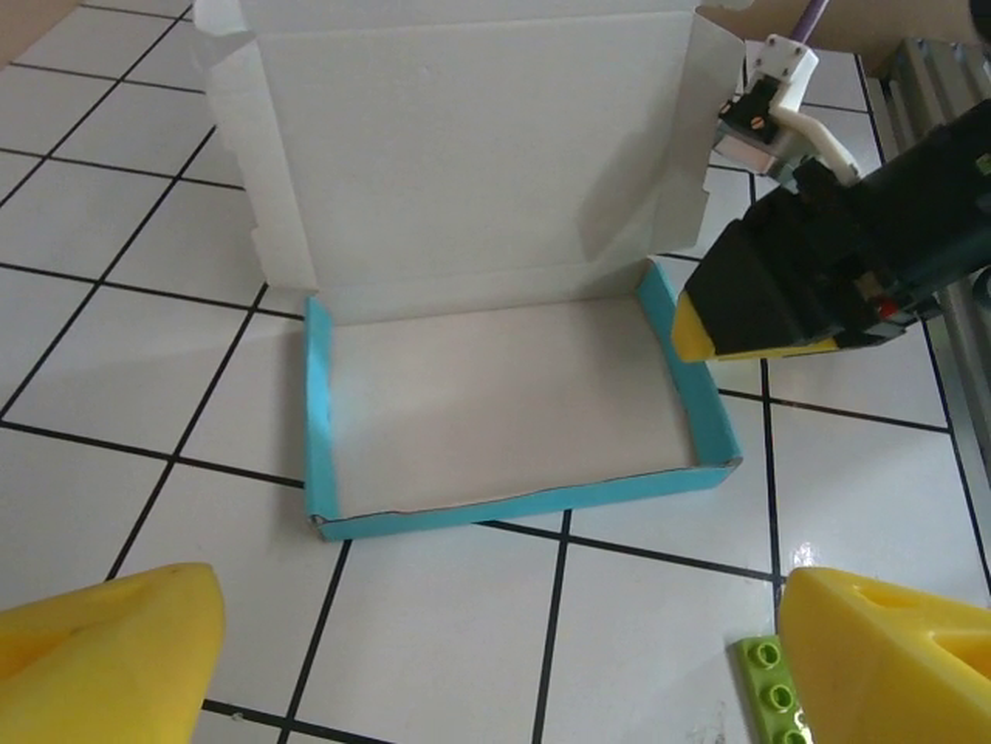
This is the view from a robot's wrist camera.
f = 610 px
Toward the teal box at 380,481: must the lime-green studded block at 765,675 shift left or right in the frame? left
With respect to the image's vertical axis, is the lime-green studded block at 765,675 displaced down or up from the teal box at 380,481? down
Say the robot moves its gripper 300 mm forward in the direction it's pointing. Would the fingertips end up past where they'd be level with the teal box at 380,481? yes
